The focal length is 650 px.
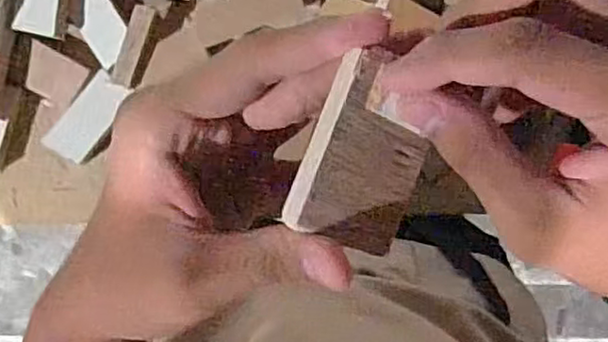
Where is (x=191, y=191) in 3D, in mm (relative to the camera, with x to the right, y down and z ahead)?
(-38, 7, 237)

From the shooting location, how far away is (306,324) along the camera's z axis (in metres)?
0.36

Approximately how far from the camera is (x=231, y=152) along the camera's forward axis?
9.66 inches

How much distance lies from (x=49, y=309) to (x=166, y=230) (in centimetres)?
6.7

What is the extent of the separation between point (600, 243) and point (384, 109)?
8.1cm

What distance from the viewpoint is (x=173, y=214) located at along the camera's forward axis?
236 millimetres

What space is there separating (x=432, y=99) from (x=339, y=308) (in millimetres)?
200

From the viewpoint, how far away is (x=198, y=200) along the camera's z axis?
0.24 m

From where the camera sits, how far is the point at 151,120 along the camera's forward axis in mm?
227

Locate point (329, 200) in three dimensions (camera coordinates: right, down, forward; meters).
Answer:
(0.009, 0.009, 0.212)

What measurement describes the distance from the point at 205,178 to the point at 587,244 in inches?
5.21

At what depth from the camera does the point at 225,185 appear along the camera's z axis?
0.25m

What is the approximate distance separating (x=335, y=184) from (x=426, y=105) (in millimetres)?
39

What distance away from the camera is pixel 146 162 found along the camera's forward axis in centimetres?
23.2

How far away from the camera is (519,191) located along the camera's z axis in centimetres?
19.7

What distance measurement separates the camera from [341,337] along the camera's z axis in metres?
0.34

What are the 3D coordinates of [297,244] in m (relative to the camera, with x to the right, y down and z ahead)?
(-0.001, 0.023, 0.213)
